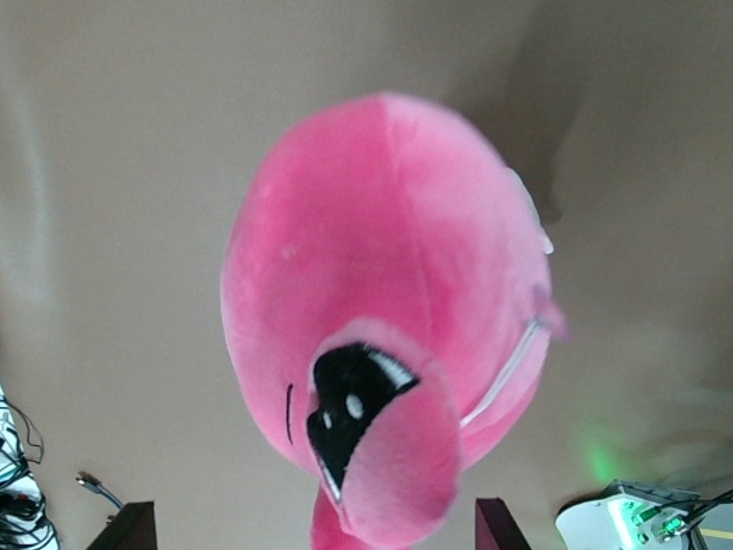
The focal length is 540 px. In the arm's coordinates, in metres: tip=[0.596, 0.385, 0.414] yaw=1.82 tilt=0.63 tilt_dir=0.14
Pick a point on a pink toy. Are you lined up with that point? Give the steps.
Pink toy: pixel (386, 308)
Going straight down, the gripper lands at: (324, 439)
Error right in the picture ≈ 0.019 m
Error up in the picture ≈ 0.020 m
Picture right, in the arm's axes = (cos(yaw), sin(yaw)) = (cos(1.82), sin(1.82)) = (-0.247, 0.969)
Picture up, in the arm's axes = (-sin(yaw), cos(yaw)) = (-0.969, -0.247)
Move = error right × picture right + error up × picture up = 0.019 × (-0.247, 0.969) + 0.020 × (-0.969, -0.247) = (-0.024, 0.013) m
Goal = tip + move = (0.596, 0.385) + (-0.024, 0.013) = (0.572, 0.398) m
Length of the move = √((-0.024)² + 0.013²) = 0.027 m
Lined up (within 0.02 m)? 0.027 ≥ 0.02, so no
